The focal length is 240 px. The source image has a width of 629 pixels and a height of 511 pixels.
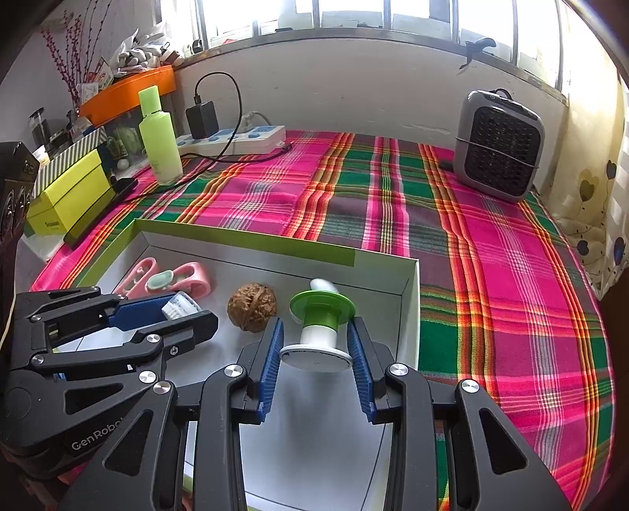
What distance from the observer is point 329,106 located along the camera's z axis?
16.98 inches

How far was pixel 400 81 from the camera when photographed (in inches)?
13.85

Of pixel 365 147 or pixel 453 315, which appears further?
pixel 365 147

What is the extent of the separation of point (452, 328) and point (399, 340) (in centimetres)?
4.1

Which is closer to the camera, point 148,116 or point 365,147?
point 148,116

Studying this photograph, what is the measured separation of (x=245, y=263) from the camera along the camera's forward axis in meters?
0.176

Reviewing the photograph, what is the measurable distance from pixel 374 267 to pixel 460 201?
17.7cm

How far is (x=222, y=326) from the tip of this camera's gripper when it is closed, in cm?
6.2

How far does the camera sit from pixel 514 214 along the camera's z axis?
8.71 inches

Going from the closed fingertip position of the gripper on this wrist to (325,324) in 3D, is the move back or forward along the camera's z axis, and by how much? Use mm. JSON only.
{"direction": "back", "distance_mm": 20}

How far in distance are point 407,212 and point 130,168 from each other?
584 mm

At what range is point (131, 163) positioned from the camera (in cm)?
42.3

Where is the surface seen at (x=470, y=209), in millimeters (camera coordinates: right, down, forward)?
(177, -61, 225)

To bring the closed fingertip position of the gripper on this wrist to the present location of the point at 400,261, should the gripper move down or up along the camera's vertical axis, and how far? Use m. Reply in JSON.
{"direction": "up", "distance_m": 0.038}

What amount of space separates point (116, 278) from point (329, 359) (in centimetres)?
20.3

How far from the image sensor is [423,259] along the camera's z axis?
17.8 centimetres

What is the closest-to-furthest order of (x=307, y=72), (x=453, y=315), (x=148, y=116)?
1. (x=453, y=315)
2. (x=148, y=116)
3. (x=307, y=72)

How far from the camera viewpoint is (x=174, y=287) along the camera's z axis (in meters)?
0.144

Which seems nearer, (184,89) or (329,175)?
(329,175)

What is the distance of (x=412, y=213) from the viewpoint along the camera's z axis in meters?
0.217

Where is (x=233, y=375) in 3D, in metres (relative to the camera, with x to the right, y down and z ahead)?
(-0.028, 0.039, 0.075)

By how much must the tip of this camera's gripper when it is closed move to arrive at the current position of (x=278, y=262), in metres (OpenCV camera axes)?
(-0.024, -0.038, 0.035)

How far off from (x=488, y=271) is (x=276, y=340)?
0.176 metres

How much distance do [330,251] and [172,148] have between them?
0.974 ft

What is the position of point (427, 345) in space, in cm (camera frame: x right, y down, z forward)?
(7.0, 5.0, 13.1)

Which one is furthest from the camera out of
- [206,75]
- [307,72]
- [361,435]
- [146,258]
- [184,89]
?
[184,89]

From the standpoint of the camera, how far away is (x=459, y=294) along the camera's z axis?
0.153 meters
